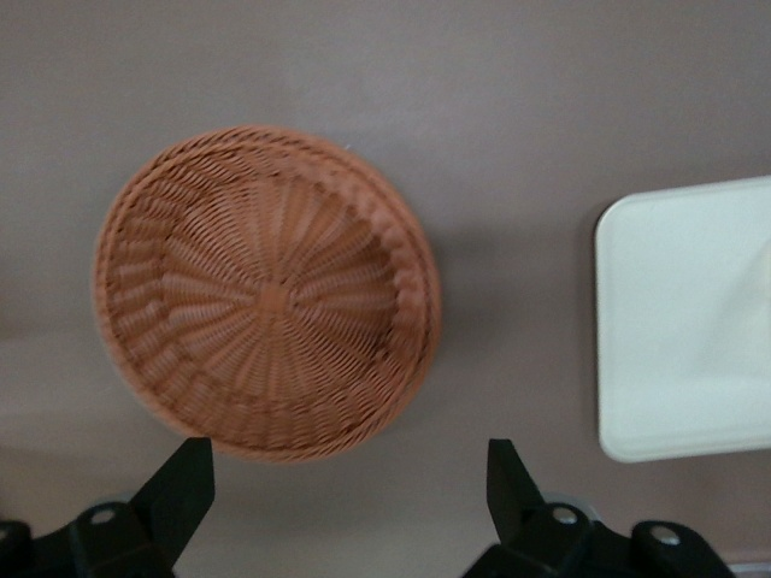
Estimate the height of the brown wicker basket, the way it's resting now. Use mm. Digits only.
57
